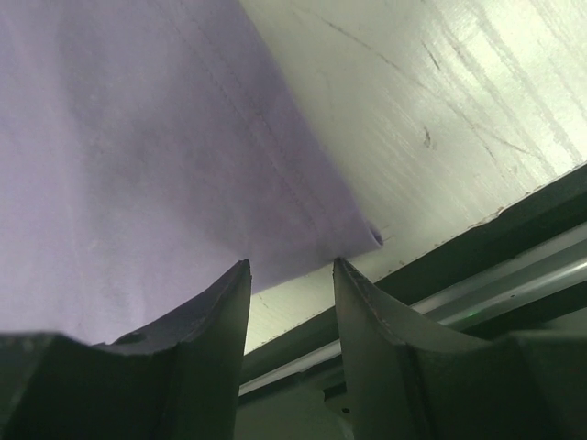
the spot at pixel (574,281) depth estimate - 6 inches
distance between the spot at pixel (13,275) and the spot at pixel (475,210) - 9 inches
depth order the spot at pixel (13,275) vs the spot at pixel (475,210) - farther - The spot at pixel (13,275)
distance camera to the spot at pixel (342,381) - 8 inches
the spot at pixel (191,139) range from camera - 5 inches
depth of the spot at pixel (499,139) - 4 inches
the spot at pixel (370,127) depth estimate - 5 inches
